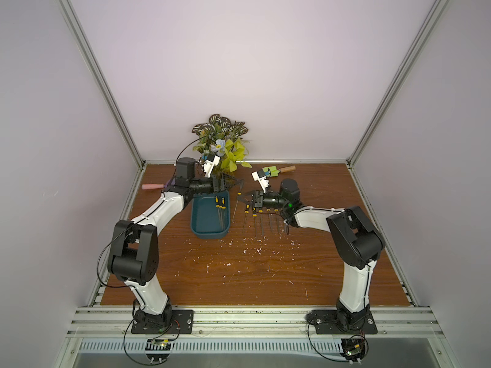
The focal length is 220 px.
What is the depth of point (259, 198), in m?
0.799
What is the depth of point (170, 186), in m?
0.710
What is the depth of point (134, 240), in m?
0.527
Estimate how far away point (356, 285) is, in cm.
58.3
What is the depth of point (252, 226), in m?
0.987
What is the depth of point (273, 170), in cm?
119.0
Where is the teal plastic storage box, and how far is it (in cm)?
(208, 222), 99.8 cm
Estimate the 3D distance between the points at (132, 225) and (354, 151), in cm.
115.8
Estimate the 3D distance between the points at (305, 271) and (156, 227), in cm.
63.5
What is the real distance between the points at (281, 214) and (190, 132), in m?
0.582
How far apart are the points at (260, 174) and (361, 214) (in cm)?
37.5
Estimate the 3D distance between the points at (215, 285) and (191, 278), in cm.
9.5
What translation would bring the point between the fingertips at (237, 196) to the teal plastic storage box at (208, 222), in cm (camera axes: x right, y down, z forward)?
-12.8, 12.6, 14.1
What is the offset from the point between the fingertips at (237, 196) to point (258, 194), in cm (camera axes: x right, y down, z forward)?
7.7, -1.0, -3.0
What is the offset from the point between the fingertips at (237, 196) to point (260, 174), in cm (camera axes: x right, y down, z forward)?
8.6, -8.4, -1.1
